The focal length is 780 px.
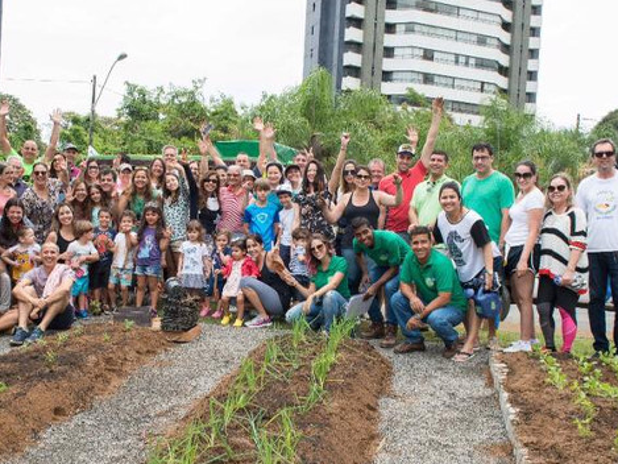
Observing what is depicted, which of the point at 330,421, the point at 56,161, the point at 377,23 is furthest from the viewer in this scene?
the point at 377,23

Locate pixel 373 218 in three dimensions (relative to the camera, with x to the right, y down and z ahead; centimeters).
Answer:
(72, -16, 882)

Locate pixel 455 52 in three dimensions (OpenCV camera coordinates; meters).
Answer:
(12.76, -15.76, 68.87)

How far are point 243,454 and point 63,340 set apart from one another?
378 centimetres

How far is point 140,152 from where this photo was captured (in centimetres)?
3784

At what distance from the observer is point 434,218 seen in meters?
8.36

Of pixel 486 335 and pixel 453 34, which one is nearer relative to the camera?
pixel 486 335

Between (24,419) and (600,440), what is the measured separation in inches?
146

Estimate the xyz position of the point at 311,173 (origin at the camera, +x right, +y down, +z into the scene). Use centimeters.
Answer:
(3, -70, 921)

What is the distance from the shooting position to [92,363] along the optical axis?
666 cm

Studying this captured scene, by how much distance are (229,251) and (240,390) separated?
430 cm

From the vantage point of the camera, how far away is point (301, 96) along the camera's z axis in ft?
107

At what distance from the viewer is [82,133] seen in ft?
127

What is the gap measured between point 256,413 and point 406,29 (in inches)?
2580

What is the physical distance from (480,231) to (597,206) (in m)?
1.05

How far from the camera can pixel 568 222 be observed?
7.33m

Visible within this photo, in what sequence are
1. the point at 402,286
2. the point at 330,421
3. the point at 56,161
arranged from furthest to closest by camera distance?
1. the point at 56,161
2. the point at 402,286
3. the point at 330,421

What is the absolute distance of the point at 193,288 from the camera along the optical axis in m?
9.31

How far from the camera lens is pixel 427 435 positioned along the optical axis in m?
5.42

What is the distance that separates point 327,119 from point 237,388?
28304 millimetres

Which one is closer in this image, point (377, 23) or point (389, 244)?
point (389, 244)

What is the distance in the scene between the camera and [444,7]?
223 feet

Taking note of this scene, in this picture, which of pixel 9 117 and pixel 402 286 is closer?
pixel 402 286
